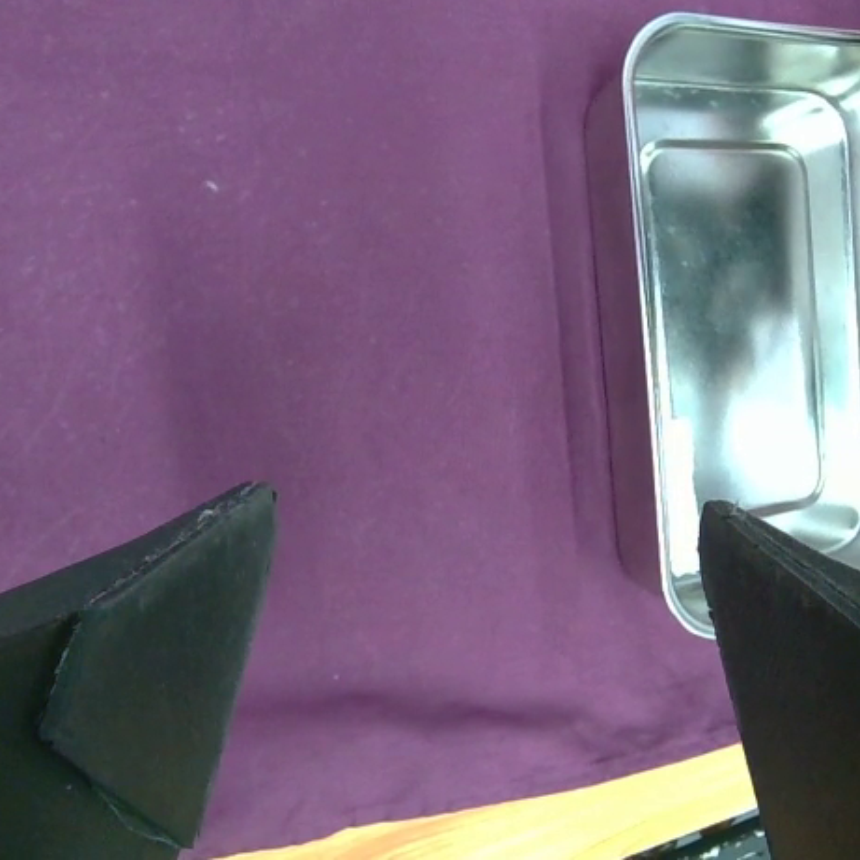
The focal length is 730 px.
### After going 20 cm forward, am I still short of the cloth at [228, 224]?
No

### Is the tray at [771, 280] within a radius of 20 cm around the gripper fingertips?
No

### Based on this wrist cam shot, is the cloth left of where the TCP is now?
Yes

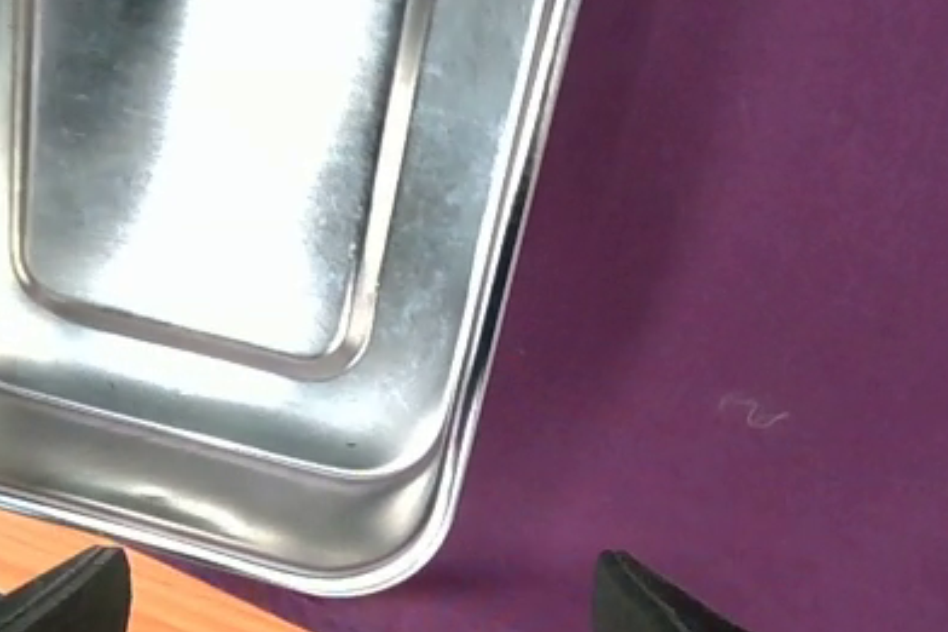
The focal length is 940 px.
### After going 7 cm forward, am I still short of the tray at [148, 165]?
Yes

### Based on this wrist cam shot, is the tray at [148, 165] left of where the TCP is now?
Yes

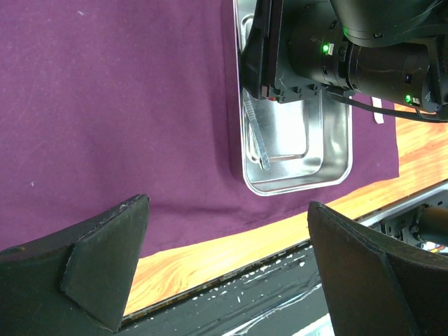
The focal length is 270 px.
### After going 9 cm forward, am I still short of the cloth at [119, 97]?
Yes

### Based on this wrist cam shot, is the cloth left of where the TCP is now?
Yes

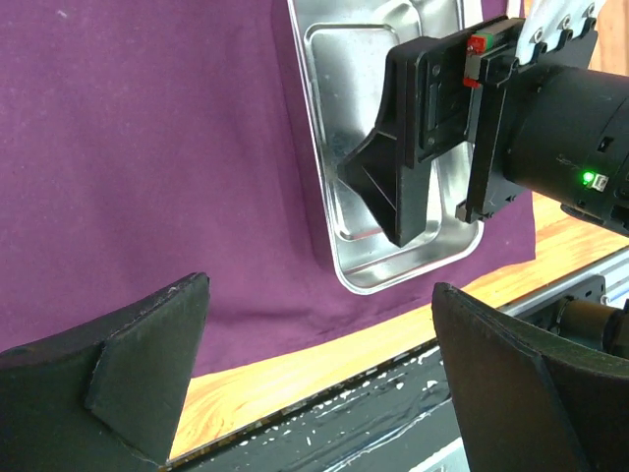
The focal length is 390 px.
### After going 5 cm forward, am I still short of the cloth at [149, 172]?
Yes

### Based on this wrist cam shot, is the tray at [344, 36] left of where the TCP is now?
No

